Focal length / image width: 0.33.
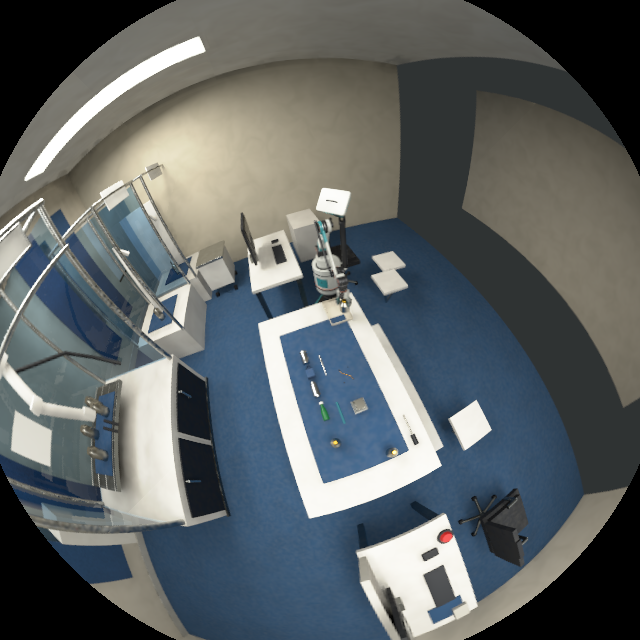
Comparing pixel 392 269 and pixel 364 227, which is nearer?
pixel 392 269

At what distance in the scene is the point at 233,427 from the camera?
2.066 metres

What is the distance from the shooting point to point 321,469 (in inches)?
45.20

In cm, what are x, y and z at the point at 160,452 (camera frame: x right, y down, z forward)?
(-144.5, 120.0, 125.8)

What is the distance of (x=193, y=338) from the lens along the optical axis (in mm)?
2535

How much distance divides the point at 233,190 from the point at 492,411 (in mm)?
4894

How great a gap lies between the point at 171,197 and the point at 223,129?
1.412 m

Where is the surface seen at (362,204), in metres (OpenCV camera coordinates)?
(0.875, -2.379, 3.852)

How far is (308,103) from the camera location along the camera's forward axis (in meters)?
2.060

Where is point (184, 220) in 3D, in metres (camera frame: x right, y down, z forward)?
(-2.408, -1.768, 2.930)

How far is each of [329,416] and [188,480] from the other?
1.404m

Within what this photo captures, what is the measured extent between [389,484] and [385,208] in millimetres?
4742

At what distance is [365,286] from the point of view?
10.122ft

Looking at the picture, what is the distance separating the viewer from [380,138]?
277.4 cm

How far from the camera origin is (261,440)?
77.19 inches

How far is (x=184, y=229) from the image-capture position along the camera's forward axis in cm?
305.2

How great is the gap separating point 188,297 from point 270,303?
4.183 ft

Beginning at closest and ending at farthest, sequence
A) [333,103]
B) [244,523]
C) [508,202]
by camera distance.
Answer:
[244,523] → [333,103] → [508,202]

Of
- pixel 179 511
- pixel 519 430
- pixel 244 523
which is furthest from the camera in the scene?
pixel 519 430

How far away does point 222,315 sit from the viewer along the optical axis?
3.122 meters

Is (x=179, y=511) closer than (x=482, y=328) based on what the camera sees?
Yes

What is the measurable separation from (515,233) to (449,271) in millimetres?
2727

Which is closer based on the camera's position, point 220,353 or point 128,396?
point 128,396
